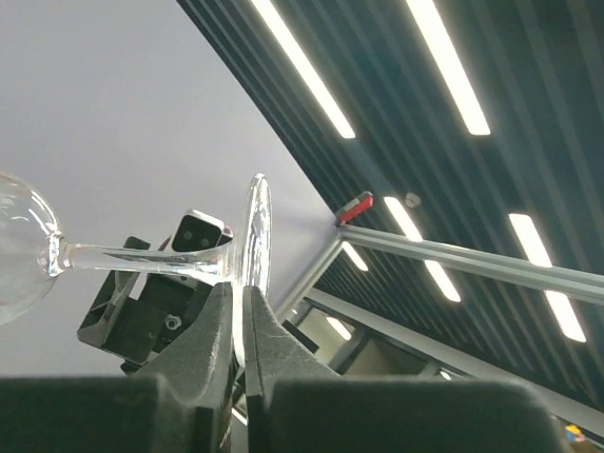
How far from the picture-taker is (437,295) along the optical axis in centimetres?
427.7

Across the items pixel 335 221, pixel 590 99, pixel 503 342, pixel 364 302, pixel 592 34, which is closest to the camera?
pixel 335 221

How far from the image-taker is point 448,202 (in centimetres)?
306.4

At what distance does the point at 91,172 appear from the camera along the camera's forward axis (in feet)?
2.56

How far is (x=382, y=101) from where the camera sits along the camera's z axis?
2741 mm

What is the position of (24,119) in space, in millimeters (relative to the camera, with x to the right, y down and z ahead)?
(-463, -180, 707)

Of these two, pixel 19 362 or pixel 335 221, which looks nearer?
pixel 19 362

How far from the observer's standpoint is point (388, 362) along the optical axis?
203.97 inches

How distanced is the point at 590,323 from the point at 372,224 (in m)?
1.65

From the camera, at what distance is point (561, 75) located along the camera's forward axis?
191.6 centimetres

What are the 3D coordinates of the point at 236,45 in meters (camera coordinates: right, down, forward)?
(-0.483, -1.322, 3.296)

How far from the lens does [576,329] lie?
3.25 metres

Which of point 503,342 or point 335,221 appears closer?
point 335,221

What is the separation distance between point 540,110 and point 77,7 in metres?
1.96

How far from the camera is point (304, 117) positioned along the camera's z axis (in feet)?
11.29

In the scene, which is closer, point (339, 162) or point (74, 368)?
point (74, 368)

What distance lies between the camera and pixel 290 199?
1047 mm

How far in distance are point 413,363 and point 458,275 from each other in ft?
5.41

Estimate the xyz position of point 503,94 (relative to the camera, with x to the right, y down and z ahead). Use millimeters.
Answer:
(895, -593, 2153)

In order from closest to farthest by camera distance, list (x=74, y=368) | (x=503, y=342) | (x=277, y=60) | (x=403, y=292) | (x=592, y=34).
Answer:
1. (x=74, y=368)
2. (x=592, y=34)
3. (x=277, y=60)
4. (x=503, y=342)
5. (x=403, y=292)

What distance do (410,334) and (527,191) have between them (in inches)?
121.14

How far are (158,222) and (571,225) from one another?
91.42 inches

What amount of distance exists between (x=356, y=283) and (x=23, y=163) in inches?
194.26
